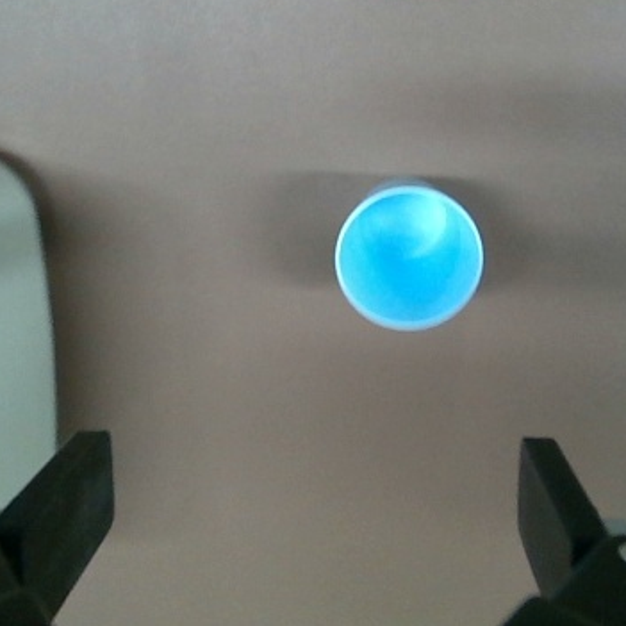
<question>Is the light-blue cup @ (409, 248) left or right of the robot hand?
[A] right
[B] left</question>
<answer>[A] right</answer>
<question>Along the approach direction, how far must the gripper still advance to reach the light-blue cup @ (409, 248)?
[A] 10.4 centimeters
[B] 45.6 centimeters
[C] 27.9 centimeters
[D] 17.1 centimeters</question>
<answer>[C] 27.9 centimeters</answer>
